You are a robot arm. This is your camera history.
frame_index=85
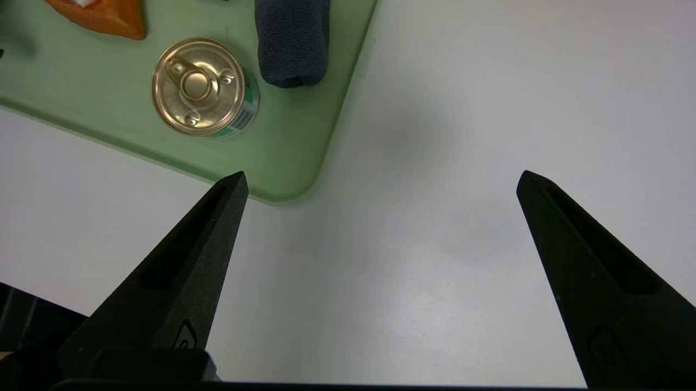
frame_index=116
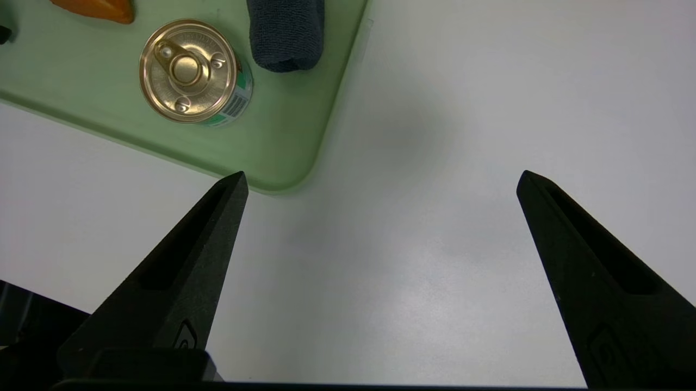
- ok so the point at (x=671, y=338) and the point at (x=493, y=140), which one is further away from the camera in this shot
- The point at (x=493, y=140).
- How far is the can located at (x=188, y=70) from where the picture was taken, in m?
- 0.225 m.
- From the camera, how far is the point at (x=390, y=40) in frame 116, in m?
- 0.249 m.
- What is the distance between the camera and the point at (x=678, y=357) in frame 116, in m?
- 0.061 m.
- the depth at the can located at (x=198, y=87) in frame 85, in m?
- 0.235 m.
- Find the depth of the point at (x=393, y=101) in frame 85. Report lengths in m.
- 0.261 m.
